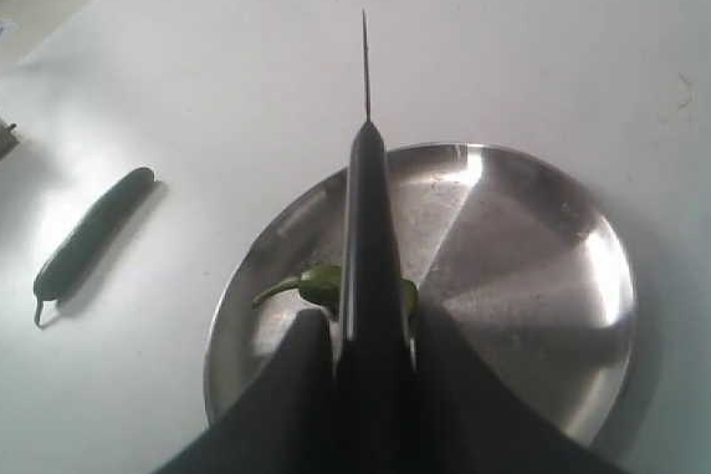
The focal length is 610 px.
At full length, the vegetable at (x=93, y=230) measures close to 14.8 cm.
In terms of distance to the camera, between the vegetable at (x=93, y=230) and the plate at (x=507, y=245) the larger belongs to the vegetable.
